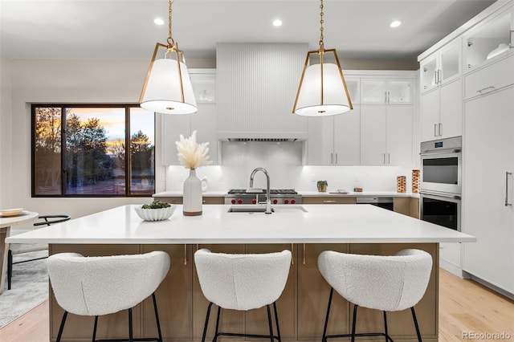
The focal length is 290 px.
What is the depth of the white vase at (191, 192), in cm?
217.2
